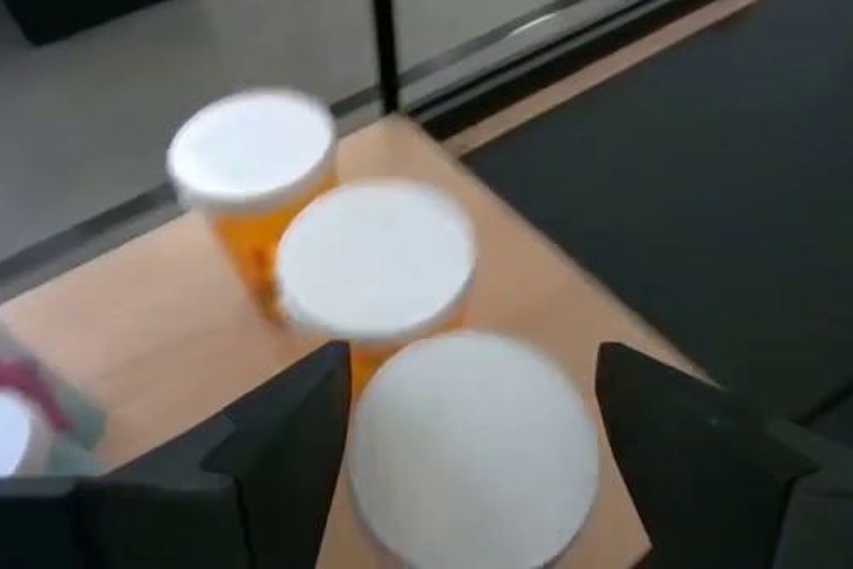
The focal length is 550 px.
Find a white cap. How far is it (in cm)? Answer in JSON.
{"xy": [473, 432], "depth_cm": 9.0}
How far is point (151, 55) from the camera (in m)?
1.973
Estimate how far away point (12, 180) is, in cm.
163.1
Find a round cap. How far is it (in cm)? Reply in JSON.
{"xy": [374, 265], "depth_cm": 12.0}
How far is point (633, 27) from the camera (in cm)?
35.7
